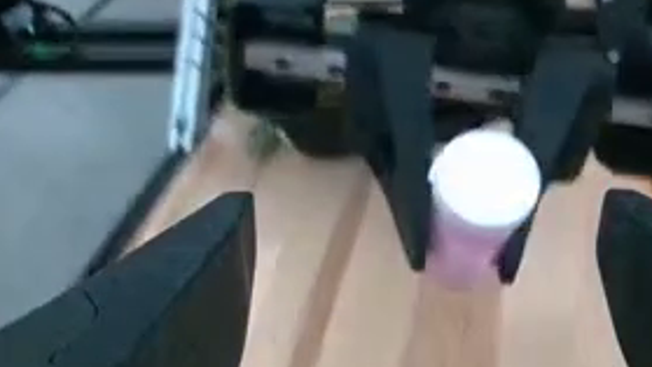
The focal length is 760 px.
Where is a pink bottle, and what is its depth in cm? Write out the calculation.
Position in the image: (482, 174)
Endpoints: (433, 207), (531, 211)
Apparent span = √((531 - 433)² + (211 - 207)²) = 98 px
Actual span ≈ 2.4 cm
Depth = focal length × actual span / apparent span = 760 × 2.4 / 98 = 18.6 cm
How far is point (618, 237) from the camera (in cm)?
10.1
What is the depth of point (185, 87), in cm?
57.8
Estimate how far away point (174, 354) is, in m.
0.07
